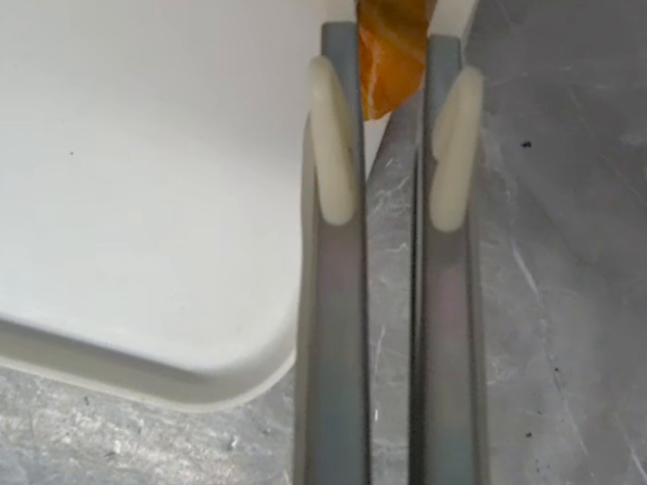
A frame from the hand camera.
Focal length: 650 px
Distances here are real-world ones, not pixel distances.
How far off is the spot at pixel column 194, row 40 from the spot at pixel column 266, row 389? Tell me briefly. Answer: About 4.5 inches, straight-line.
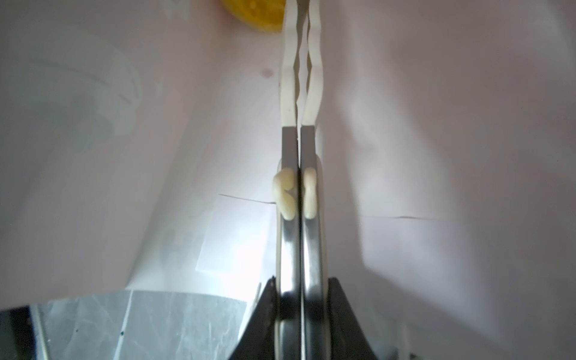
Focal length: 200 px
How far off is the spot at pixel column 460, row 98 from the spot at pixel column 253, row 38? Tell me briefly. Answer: About 6.6 inches, straight-line.
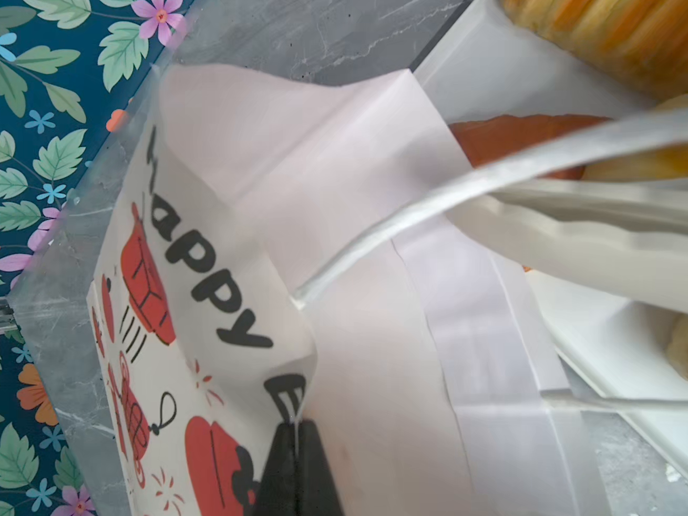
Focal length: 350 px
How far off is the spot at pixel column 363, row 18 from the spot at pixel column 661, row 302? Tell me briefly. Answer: About 11.1 inches, straight-line.
